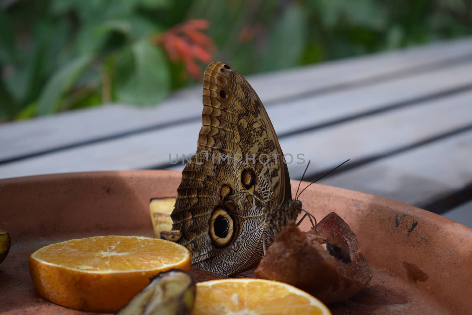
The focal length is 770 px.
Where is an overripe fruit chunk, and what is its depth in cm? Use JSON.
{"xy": [318, 260], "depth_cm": 31.9}
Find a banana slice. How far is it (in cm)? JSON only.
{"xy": [163, 218], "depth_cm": 39.7}
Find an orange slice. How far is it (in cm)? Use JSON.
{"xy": [101, 269], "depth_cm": 33.2}
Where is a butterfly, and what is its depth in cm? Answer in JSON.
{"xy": [233, 179], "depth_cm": 39.2}
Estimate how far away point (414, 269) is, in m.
0.351
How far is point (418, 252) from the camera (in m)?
0.349
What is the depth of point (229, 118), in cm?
38.7
